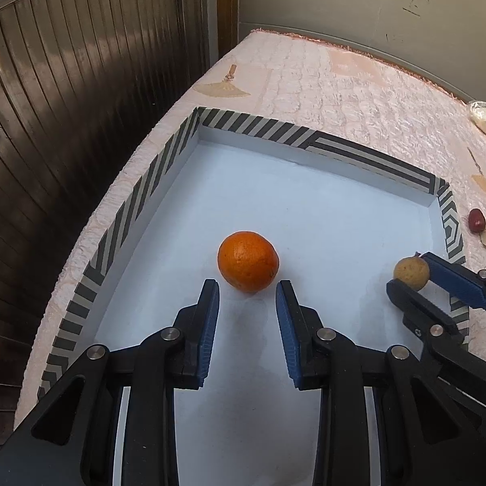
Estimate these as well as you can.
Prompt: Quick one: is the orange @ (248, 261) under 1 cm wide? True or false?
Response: False

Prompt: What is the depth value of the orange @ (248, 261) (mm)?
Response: 118 mm

